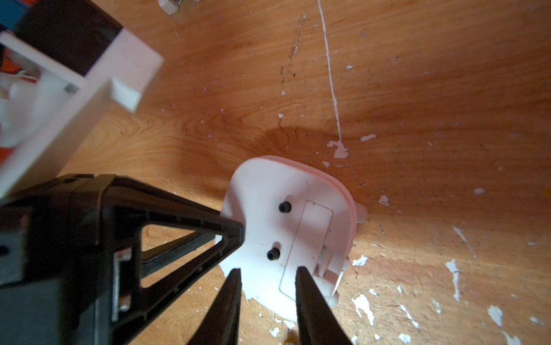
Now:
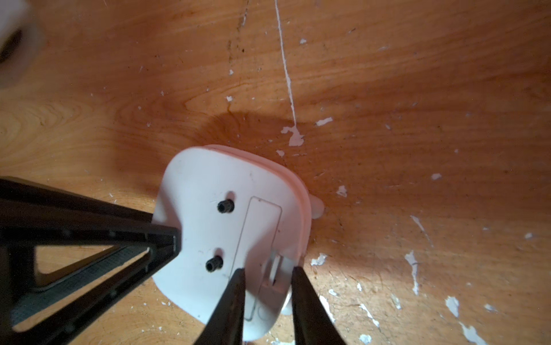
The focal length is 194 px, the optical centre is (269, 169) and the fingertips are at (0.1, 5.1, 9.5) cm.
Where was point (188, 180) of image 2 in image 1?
[252, 184]
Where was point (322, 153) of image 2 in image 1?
[365, 165]
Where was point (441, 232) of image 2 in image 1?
[484, 244]
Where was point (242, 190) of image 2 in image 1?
[299, 195]
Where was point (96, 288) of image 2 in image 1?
[187, 265]
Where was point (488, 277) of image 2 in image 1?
[534, 290]
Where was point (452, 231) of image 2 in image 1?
[495, 243]
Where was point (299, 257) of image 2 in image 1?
[346, 255]
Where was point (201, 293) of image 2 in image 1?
[259, 279]
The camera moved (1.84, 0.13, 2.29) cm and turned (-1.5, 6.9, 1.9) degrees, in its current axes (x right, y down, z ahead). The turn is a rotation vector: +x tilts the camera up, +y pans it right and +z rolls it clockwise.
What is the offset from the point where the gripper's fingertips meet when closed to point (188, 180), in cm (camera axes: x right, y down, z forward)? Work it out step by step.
Match in image 1: (252, 184)
Lens distortion: small
Without the rotation = (252, 184) rotated by (1.5, -6.9, -1.9) degrees = (229, 180)
Shift in x = 229 - 188 = 41 px
Pixels from centre = 229 - 269 = -40 px
Depth = (focal length × move right - pixels from centre × move ahead) / shift = (194 × 1.84 - (-40) × 2.29) / 41 = (356.96 - (-91.6)) / 41 = 448.56 / 41 = 10.9 cm
Right of the camera = (x - centre x) × depth / focal length = (188 - 269) × 10.9 / 194 = -4.6 cm
Down from the camera = (y - centre y) × depth / focal length = (180 - 169) × 10.9 / 194 = 0.6 cm
Offset = (right, down, depth) - fingertips = (-4.6, 0.6, 10.9) - (0.1, 5.1, 9.5) = (-4.7, -4.5, 1.4) cm
Between the fingers? no
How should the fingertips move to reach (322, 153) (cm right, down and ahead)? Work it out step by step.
Match in image 1: (365, 165)
Lens distortion: small
Without the rotation = (365, 165) rotated by (1.5, -6.9, -1.9) degrees = (337, 158)
Shift in x = 337 - 322 = 15 px
Pixels from centre = 337 - 269 = 68 px
Depth = (focal length × move right - pixels from centre × move ahead) / shift = (194 × 1.84 - 68 × 2.29) / 15 = (356.96 - 155.72) / 15 = 201.24 / 15 = 13.4 cm
Right of the camera = (x - centre x) × depth / focal length = (322 - 269) × 13.4 / 194 = 3.7 cm
Down from the camera = (y - centre y) × depth / focal length = (153 - 169) × 13.4 / 194 = -1.1 cm
Offset = (right, down, depth) - fingertips = (3.7, -1.1, 13.4) - (0.1, 5.1, 9.5) = (3.6, -6.2, 3.9) cm
Between the fingers? no
